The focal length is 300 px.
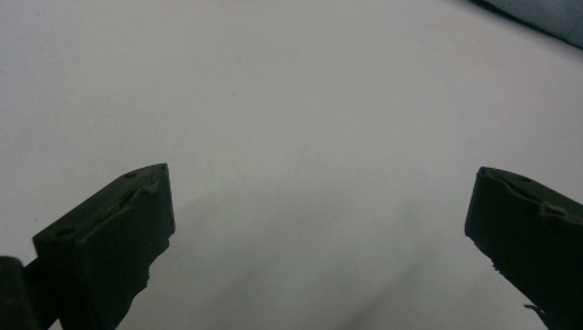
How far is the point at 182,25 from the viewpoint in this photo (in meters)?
0.240

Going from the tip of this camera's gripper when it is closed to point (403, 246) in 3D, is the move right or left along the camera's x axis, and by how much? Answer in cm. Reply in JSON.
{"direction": "right", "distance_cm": 4.0}

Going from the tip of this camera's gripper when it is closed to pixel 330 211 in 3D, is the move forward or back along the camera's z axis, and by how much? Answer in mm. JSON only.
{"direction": "forward", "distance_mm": 29}

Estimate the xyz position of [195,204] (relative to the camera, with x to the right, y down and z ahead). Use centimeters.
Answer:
(-4.5, 1.8, 14.1)

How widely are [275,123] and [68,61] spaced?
6.13 inches

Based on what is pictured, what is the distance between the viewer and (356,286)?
12.1cm

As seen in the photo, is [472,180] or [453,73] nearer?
[472,180]

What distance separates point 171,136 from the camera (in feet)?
0.546

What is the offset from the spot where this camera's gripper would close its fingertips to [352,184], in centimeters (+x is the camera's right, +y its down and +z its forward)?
(2.1, 0.3, 3.9)

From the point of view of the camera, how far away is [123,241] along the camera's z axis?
0.216 feet

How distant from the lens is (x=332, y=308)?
11.5 cm

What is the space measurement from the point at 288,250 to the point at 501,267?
0.077 m

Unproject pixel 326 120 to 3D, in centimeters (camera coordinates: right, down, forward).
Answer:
(2.1, -2.7, 18.0)

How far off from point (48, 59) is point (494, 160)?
29.3 cm

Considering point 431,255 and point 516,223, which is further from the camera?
point 431,255

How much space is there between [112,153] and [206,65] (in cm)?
8.9

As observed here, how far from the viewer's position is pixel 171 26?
23.9 centimetres

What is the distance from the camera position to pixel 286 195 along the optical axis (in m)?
0.146

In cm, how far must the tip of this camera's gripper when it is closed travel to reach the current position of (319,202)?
3.3

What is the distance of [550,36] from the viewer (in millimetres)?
253

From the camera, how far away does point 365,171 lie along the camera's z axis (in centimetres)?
15.8

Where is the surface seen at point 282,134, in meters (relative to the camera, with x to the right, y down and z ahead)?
(-0.005, -0.018, 0.171)

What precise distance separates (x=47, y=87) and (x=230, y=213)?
154mm

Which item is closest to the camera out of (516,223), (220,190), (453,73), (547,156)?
(516,223)

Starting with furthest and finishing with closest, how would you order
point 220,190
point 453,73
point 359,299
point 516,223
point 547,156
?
point 453,73, point 547,156, point 220,190, point 359,299, point 516,223

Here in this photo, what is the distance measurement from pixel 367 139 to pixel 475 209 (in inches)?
3.58

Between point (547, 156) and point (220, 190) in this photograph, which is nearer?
point (220, 190)
